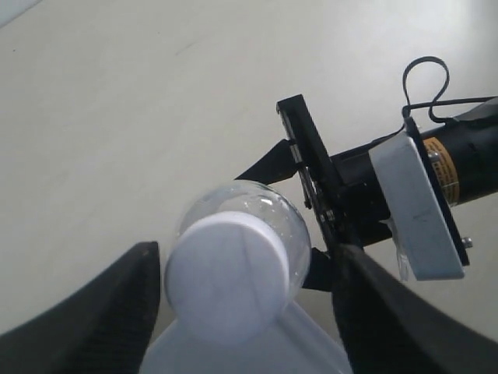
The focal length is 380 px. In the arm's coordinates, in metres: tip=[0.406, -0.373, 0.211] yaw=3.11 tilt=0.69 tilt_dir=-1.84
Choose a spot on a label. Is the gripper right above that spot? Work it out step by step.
Label: pixel (445, 169)
Spot straight below the gripper: (199, 283)
Error right in the image ≈ 0.133 m
Error up in the image ≈ 0.065 m
Image right, in the arm's axes = (cos(yaw), sin(yaw)) = (cos(3.11), sin(3.11)) = (-1.000, 0.032)
Image up, in the arm's axes = (-sin(yaw), cos(yaw)) = (-0.032, -1.000)
Move = error right * image right + error up * image up = 0.133 * (-1.000, 0.032) + 0.065 * (-0.032, -1.000) = (-0.135, -0.061) m
New position = tip + move = (0.406, -0.373) + (-0.135, -0.061) = (0.271, -0.434) m
Length of the move = sqrt((-0.135)^2 + (-0.061)^2) = 0.148 m
Lined up (within 0.02 m)? 0.148 >= 0.02, so no
